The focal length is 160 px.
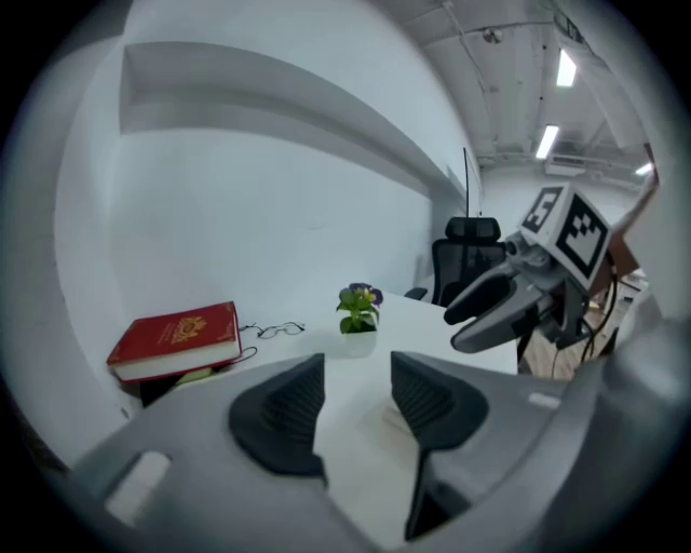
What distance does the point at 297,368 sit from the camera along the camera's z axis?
75 millimetres

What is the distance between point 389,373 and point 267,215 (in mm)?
488

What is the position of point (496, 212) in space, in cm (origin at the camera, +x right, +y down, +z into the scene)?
(267.9, -116.0, 226.2)

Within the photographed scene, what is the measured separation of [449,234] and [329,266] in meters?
0.79

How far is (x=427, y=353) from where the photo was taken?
12.37 inches

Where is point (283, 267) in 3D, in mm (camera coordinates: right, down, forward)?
(-201, -25, 476)

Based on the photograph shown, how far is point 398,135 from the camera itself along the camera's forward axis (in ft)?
1.81

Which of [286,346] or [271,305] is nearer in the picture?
[286,346]

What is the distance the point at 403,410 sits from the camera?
2.90 inches

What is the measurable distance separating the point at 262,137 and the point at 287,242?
1.062 ft

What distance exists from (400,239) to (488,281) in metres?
0.76

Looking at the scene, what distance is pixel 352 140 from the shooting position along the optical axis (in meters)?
0.55

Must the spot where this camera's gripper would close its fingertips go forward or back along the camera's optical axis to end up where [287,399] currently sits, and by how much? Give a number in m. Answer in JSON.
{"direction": "back", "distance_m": 0.051}

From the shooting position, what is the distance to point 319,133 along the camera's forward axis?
456mm

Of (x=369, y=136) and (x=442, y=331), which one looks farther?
(x=369, y=136)

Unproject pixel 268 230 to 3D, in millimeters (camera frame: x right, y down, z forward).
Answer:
(-230, -128, 427)

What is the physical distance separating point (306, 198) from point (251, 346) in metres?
0.46

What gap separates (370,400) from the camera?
22.1 centimetres

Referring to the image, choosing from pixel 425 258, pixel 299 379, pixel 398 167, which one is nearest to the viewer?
pixel 299 379

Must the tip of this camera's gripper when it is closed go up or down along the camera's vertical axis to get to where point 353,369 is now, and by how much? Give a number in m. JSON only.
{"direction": "down", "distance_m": 0.130}

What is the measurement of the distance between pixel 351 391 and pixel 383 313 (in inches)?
11.77

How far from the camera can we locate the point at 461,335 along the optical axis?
13.4 cm

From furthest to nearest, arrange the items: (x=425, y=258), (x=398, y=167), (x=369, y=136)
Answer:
(x=425, y=258) → (x=398, y=167) → (x=369, y=136)

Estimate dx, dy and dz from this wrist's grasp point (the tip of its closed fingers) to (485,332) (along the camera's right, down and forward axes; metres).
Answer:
(0.112, -0.003, 0.005)

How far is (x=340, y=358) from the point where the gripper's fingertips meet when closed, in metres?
0.25

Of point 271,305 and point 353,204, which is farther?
point 353,204

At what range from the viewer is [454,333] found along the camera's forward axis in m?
0.37
